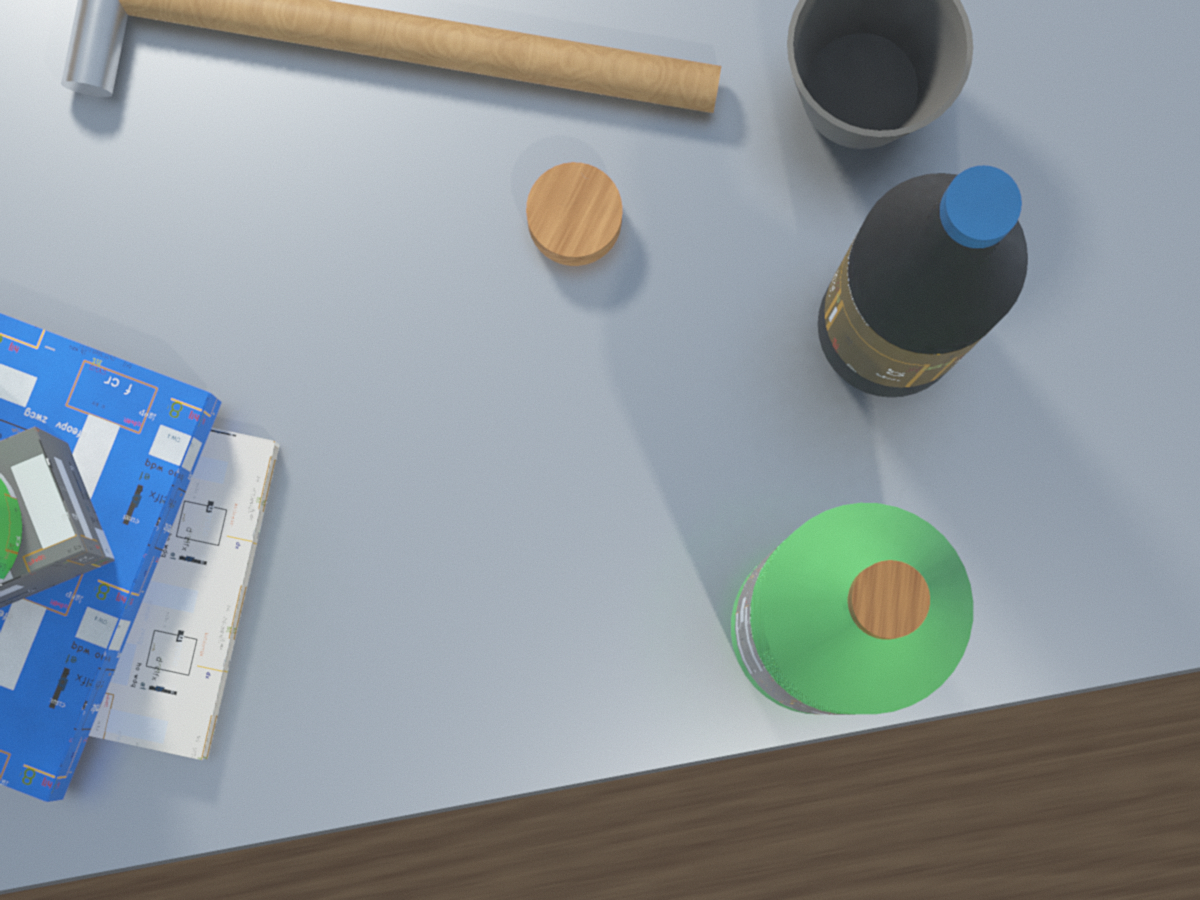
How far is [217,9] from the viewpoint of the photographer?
1244mm

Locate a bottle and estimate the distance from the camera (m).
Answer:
(854, 613), 0.925 m

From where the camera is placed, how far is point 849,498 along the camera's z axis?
48.87 inches

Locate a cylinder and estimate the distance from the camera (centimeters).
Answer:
(574, 213), 123.2 centimeters

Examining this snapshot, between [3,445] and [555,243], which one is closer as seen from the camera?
[3,445]

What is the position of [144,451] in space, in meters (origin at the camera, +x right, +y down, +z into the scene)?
(-0.224, 0.001, 1.189)

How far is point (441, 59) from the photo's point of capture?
4.086 feet

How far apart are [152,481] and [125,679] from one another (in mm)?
104

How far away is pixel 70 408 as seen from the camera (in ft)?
3.909

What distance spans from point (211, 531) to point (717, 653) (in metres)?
0.264

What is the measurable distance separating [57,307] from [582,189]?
0.915ft

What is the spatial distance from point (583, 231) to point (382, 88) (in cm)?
13.5

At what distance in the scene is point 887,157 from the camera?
126.1 centimetres

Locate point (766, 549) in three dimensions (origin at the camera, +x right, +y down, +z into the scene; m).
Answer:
(0.085, 0.051, 1.238)

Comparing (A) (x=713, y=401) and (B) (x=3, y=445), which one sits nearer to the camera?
(B) (x=3, y=445)

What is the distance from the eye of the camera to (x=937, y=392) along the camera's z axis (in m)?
1.247

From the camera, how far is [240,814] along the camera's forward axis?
1223 millimetres

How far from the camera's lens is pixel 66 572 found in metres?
1.154

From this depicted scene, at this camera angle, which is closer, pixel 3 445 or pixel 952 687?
pixel 3 445
